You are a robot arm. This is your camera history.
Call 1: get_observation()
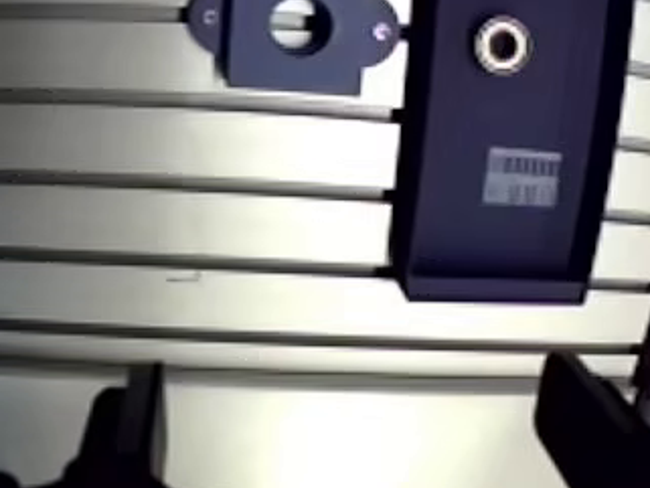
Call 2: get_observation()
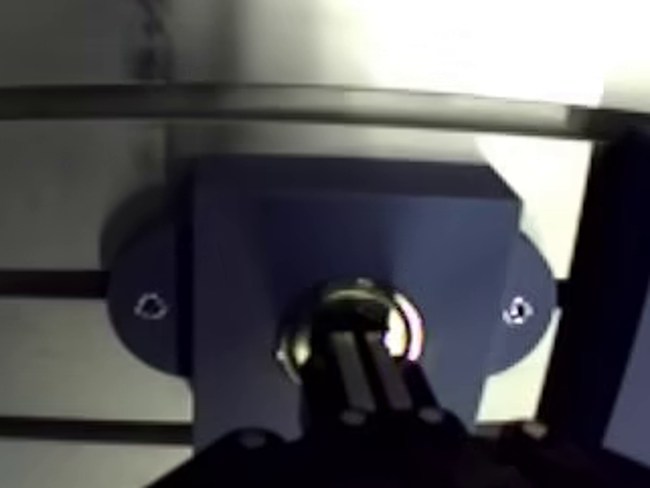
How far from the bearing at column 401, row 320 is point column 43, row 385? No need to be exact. 11 cm
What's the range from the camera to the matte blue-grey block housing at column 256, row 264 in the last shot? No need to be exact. 17 cm
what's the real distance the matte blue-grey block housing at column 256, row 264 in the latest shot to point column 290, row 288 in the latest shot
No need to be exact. 1 cm
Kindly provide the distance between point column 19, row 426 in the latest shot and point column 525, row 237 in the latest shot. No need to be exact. 16 cm
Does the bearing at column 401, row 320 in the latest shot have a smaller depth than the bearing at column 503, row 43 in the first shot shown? yes
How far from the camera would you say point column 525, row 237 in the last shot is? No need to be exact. 20 cm
